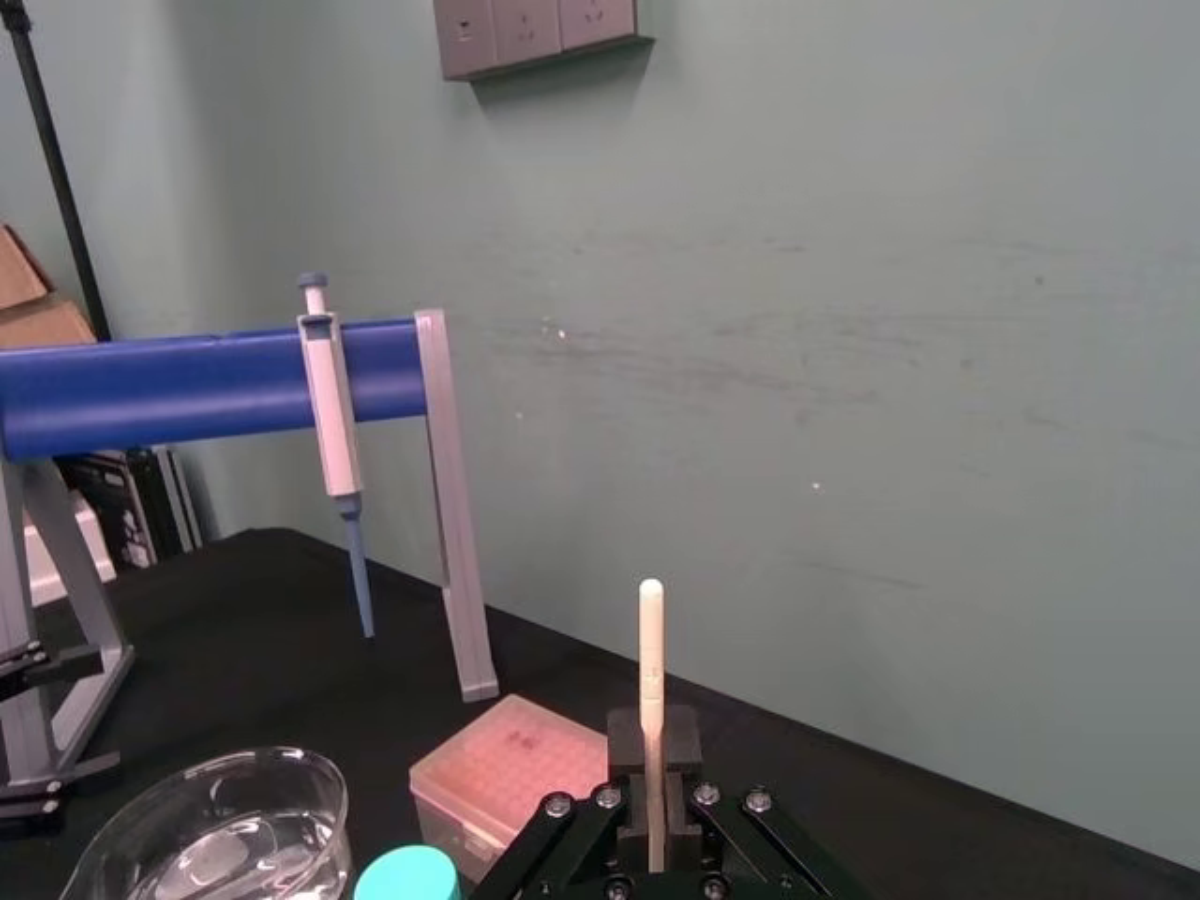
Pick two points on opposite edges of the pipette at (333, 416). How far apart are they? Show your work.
Physical size ≈ 24.6 cm
Endpoints: (309, 272), (370, 637)
Apparent size = √((370 - 309)² + (637 - 272)²) = 370 px
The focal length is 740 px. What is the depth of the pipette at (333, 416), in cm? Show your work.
Depth = focal length × physical size / apparent size = 740 × 24.6 / 370 = 49.2 cm
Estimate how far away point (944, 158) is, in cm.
59.7
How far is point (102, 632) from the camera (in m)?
0.576
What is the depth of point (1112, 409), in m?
0.578
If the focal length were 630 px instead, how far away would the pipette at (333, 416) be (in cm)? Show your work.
Depth = focal length × physical size / apparent size = 630 × 24.6 / 370 = 41.9 cm
